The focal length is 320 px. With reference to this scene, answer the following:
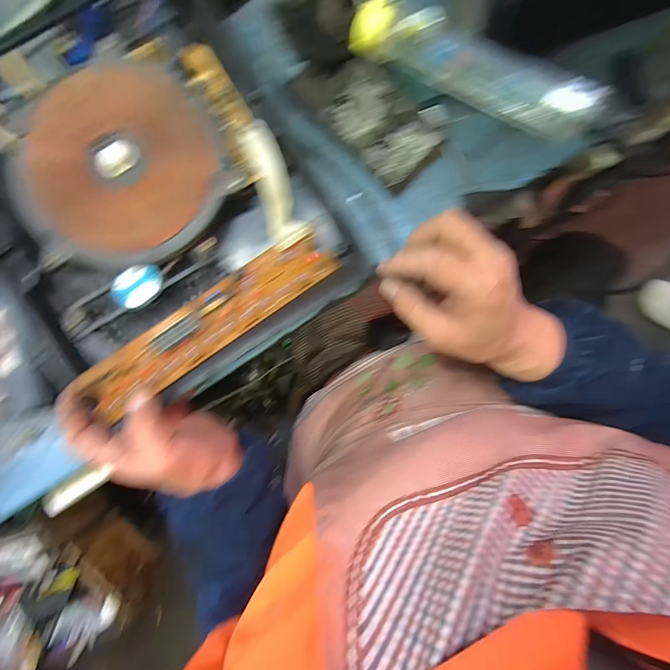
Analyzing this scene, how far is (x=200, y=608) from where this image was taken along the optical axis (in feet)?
1.023

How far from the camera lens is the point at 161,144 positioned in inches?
11.04

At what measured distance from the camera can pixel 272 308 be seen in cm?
30.3

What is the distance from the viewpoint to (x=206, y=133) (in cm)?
29.4

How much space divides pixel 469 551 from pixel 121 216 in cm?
36.5

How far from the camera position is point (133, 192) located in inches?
11.29

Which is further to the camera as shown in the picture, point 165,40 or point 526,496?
point 165,40

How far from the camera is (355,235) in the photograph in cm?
31.9

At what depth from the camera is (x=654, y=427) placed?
0.891 ft

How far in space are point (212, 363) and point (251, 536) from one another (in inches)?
6.64

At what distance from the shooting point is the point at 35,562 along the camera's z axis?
485 mm

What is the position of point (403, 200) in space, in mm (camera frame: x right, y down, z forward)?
(67, -132, 315)

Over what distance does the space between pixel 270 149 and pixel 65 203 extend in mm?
188

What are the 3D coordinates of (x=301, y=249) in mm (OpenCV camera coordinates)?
(-31, -79, 294)

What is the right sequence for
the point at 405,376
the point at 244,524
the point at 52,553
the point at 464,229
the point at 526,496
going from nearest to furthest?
the point at 526,496 < the point at 464,229 < the point at 244,524 < the point at 405,376 < the point at 52,553

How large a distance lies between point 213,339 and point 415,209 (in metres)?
0.229

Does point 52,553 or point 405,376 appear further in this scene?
point 52,553

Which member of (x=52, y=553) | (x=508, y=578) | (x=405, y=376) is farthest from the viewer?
(x=52, y=553)

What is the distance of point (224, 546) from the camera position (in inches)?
11.69

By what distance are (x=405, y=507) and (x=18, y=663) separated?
814mm

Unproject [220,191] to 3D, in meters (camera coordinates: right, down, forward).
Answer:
(-0.100, -0.125, 0.280)

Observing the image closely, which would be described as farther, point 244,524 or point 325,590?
point 244,524

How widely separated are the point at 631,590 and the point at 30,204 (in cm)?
47.0
